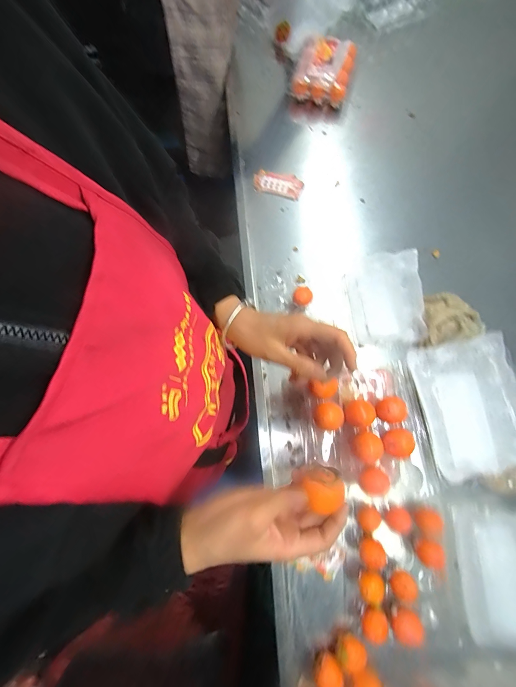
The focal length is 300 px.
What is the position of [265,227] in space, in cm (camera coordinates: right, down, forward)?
(1.8, -26.5, 67.9)

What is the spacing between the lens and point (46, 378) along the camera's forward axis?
0.163 m

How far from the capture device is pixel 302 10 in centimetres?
83.5

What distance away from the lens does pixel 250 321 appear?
0.347 m

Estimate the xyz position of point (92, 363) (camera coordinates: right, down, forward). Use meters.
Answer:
(-0.100, 0.012, 0.181)

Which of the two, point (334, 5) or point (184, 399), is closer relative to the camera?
point (184, 399)

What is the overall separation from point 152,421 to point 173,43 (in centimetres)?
87.4

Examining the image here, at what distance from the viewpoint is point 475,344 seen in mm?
450

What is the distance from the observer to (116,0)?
679 millimetres

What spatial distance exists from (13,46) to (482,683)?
2.828 feet

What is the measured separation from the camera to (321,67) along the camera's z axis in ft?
2.359

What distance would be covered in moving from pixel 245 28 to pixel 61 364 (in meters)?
1.105

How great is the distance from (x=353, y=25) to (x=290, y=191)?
0.603 m

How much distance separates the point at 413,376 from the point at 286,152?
0.672 metres

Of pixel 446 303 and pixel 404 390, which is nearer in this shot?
pixel 404 390

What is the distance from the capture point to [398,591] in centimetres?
47.7

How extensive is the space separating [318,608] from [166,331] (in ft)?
1.726

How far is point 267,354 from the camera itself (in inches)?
13.16

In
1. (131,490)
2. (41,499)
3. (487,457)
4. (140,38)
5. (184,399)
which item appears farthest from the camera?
(140,38)

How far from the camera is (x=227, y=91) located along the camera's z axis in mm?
759

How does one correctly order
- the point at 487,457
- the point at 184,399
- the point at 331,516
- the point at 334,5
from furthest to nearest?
the point at 334,5
the point at 487,457
the point at 331,516
the point at 184,399

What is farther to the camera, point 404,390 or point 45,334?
point 404,390

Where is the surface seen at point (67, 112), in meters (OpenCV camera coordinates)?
(-0.121, -0.147, 0.189)
